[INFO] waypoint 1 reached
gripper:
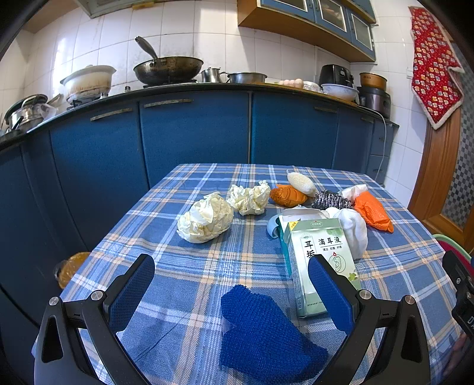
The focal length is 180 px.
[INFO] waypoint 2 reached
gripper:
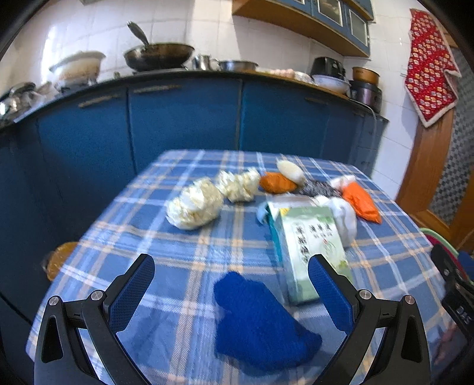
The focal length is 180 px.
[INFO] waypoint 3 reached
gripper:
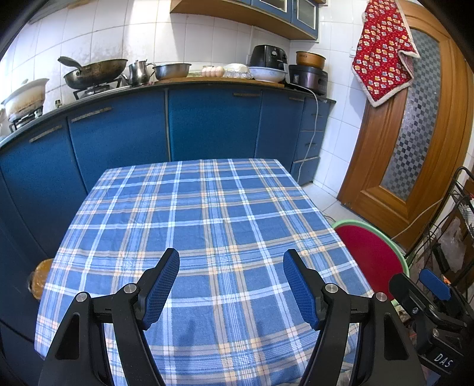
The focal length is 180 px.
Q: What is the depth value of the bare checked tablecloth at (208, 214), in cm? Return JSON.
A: {"result_cm": 35.3}
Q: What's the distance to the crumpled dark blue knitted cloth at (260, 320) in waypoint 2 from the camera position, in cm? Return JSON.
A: {"result_cm": 10.2}
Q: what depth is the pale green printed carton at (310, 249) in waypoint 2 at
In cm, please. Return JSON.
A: {"result_cm": 14.0}
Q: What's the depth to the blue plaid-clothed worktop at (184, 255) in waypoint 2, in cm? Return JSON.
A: {"result_cm": 18.0}
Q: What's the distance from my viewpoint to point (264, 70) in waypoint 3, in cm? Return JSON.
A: {"result_cm": 73.4}
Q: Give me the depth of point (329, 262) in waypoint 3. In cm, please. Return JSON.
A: {"result_cm": 26.4}
